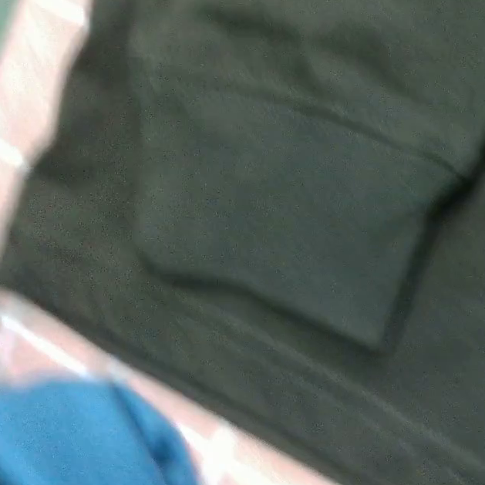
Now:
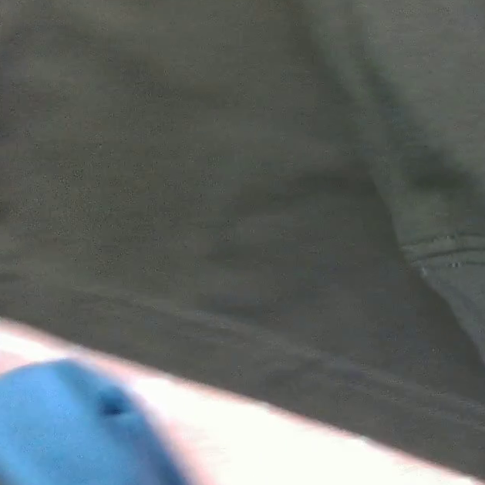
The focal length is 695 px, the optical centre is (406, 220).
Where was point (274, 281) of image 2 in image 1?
[418, 335]
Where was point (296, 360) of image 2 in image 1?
[417, 437]
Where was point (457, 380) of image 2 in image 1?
out of view
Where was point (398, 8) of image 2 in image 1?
out of view
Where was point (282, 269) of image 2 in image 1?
[432, 324]
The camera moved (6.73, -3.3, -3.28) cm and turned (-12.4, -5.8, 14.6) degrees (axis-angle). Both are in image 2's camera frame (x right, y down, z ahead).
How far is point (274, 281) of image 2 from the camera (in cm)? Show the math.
Match in image 1: (418, 335)
Lens distortion: small
With the camera's turn undone = (418, 335) rotated by (12.4, 5.8, -14.6) degrees = (497, 170)
Parallax in x = 497 - 274 = 223 px
Pixels from centre = 497 - 406 = 91 px
Depth = (focal length * move right - pixels from centre * move ahead) / parallax = (695 * 6.73 - 91 * (-3.28)) / 223 = (4677.35 - (-298.48)) / 223 = 4975.83 / 223 = 22.3 cm
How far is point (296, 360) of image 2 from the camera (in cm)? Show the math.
Match in image 1: (417, 437)
Lens distortion: small
With the camera's turn undone = (417, 437) rotated by (12.4, 5.8, -14.6) degrees = (519, 265)
Parallax in x = 519 - 296 = 223 px
Pixels from centre = 519 - 406 = 113 px
Depth = (focal length * move right - pixels from centre * move ahead) / parallax = (695 * 6.73 - 113 * (-3.28)) / 223 = (4677.35 - (-370.64)) / 223 = 5047.99 / 223 = 22.6 cm
